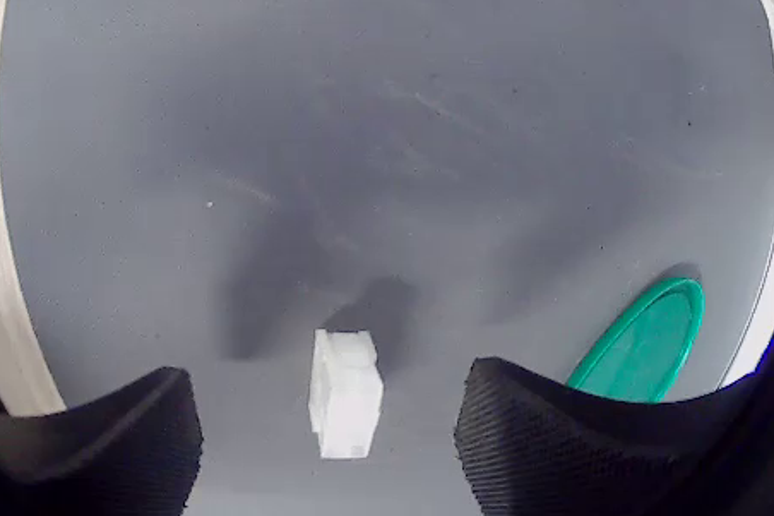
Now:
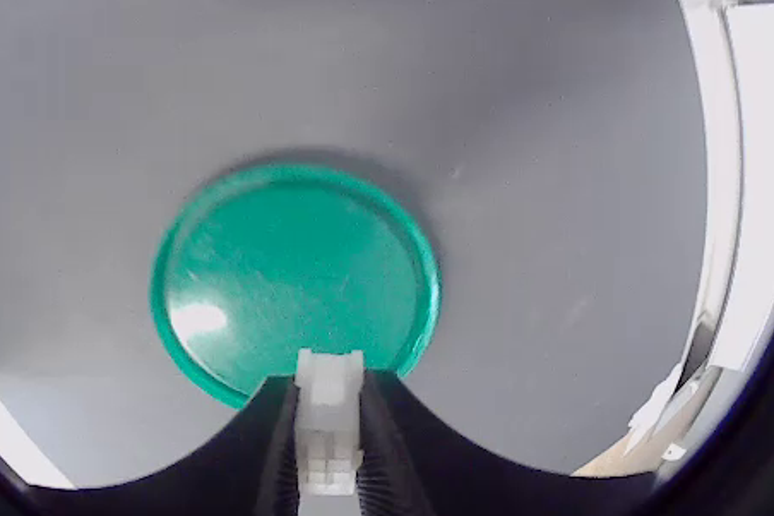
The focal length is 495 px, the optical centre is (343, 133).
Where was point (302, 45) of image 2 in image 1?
[702, 189]
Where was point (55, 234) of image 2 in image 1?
[487, 346]
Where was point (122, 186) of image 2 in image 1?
[588, 293]
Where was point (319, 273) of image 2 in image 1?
[653, 353]
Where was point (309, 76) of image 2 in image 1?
[698, 213]
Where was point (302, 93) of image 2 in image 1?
[694, 225]
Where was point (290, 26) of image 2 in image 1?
[701, 172]
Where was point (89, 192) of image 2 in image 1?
[556, 299]
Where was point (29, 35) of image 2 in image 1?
[529, 80]
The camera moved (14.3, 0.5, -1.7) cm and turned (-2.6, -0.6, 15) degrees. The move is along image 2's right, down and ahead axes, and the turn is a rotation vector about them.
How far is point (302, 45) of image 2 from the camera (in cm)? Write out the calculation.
In image 1: (702, 189)
Lens distortion: too large to triangulate
Depth ≈ 13.5 cm
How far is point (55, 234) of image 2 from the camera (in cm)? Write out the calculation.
In image 1: (487, 346)
Lens distortion: too large to triangulate
Depth ≈ 12.5 cm
